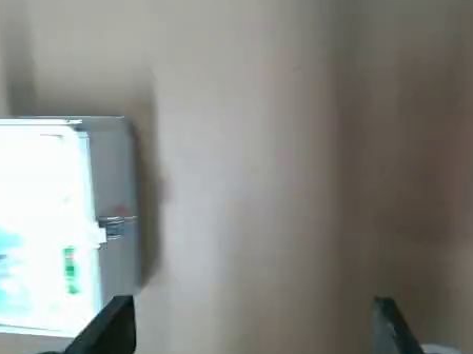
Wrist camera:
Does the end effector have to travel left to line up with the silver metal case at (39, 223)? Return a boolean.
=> True
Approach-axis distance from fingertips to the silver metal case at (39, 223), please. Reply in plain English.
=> Along the gripper's pointing direction, the silver metal case at (39, 223) lies ahead of the fingertips by 12.4 inches.
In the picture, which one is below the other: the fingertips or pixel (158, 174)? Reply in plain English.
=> In the picture, the fingertips are below pixel (158, 174).
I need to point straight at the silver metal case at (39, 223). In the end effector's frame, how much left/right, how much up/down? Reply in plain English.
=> The alignment correction needed for the silver metal case at (39, 223) in gripper coordinates is 11.0 inches left and 2.1 inches down.
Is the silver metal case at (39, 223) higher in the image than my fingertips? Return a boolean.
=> True.
